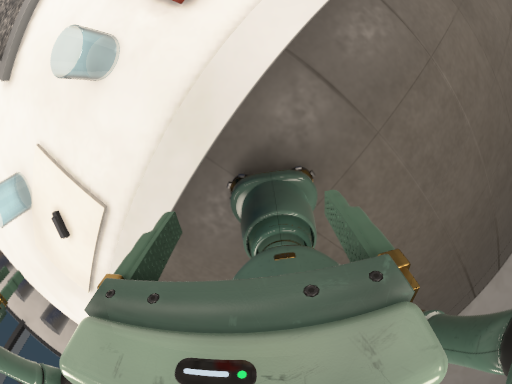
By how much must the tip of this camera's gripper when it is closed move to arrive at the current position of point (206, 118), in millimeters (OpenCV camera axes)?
(-73, -131, 158)

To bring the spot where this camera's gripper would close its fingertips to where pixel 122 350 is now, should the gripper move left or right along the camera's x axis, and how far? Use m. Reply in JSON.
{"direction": "left", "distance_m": 0.032}

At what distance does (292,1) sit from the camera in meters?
0.230

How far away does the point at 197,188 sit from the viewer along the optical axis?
4.366ft

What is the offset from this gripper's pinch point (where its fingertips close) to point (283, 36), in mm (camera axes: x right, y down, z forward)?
(47, -252, 105)

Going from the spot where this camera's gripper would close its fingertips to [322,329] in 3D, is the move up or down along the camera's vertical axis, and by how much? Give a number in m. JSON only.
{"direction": "down", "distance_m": 0.018}

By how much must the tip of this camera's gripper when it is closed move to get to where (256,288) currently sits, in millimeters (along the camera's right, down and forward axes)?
(5, 13, -93)

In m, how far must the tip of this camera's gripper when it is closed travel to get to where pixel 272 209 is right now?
0.661

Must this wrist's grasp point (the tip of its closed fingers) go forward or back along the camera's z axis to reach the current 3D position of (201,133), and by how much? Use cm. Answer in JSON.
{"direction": "forward", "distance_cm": 16.7}

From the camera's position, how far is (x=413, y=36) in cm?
87.0

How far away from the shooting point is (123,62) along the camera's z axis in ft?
0.919

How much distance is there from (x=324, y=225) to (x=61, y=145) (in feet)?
4.910

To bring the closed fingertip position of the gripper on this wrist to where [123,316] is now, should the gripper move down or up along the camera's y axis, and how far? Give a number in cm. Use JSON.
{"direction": "down", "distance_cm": 2.4}

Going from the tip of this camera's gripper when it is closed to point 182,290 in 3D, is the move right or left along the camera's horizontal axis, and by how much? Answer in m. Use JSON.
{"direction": "left", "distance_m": 0.019}

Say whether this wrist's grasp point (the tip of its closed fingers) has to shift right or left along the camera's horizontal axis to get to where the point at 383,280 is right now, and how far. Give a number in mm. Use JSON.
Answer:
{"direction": "right", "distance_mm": 43}

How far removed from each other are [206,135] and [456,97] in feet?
6.342

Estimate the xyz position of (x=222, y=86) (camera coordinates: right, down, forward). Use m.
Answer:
(-0.051, -0.161, 0.290)

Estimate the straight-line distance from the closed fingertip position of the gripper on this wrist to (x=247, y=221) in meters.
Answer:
0.714

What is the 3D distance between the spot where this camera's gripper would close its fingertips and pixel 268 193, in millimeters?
758

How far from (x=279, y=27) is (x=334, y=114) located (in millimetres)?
1009
